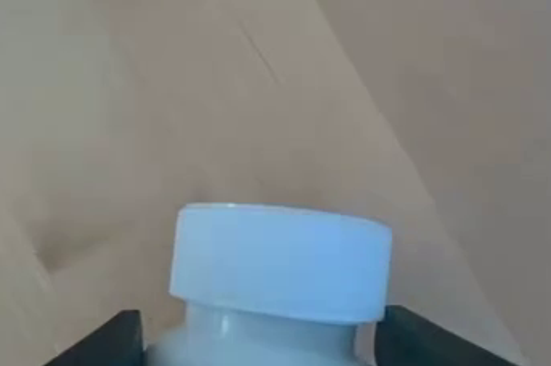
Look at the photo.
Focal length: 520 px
Give the depth of the white aspirin bottle relative to the camera. Round it.
Answer: ~0.08 meters
